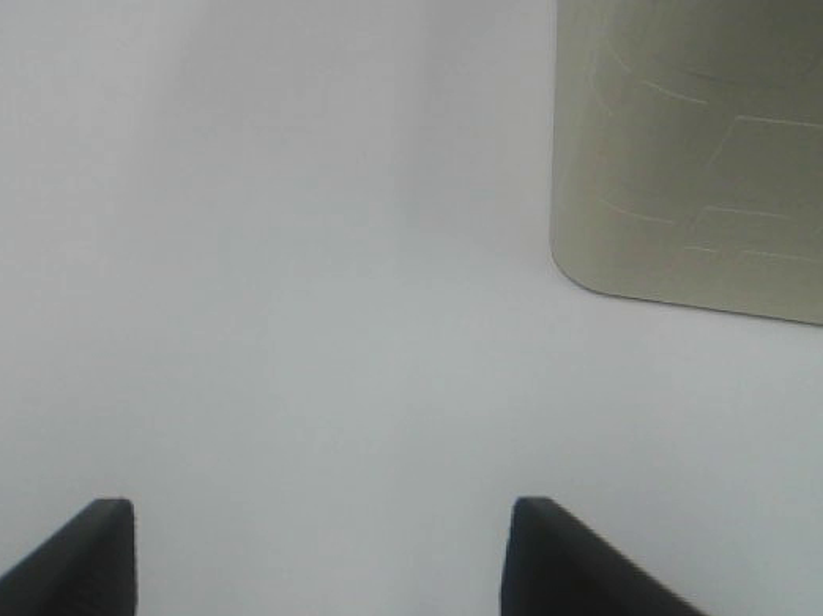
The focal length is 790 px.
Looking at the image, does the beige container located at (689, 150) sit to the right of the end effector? yes
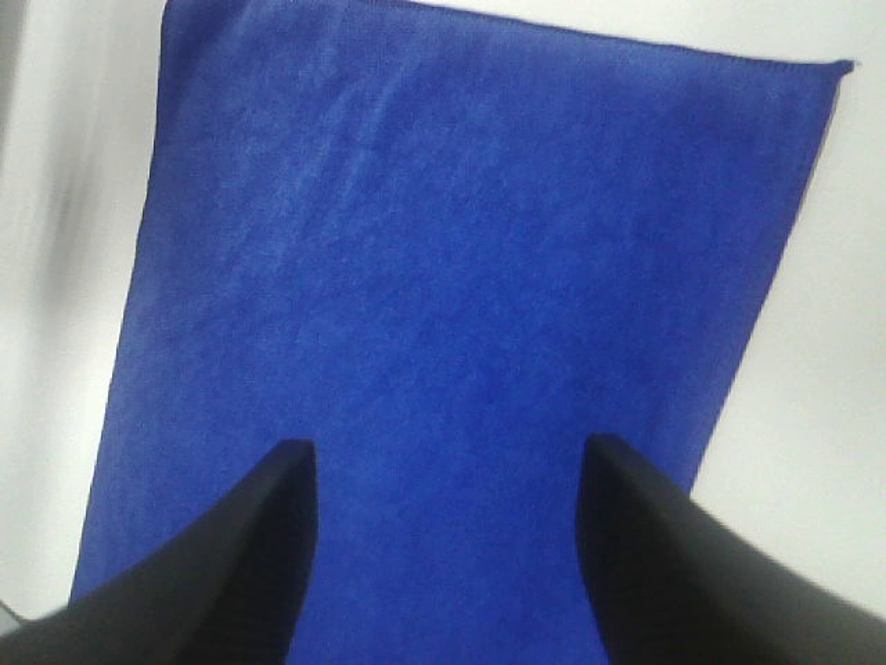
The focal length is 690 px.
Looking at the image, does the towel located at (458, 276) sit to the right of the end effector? yes
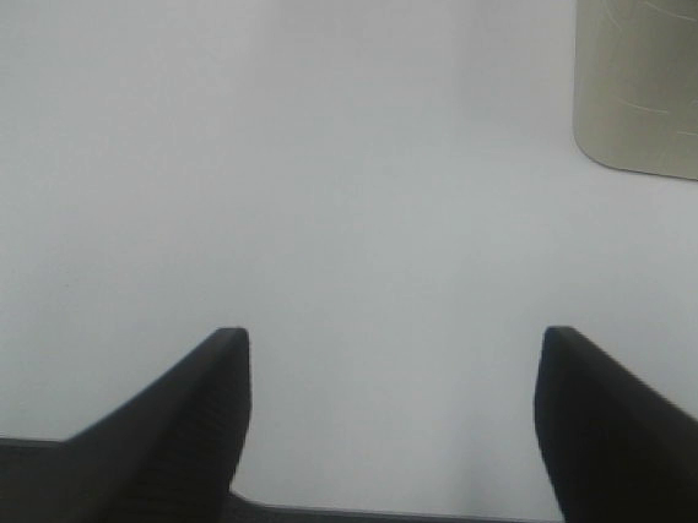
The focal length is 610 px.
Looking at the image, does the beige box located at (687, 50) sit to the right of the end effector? yes
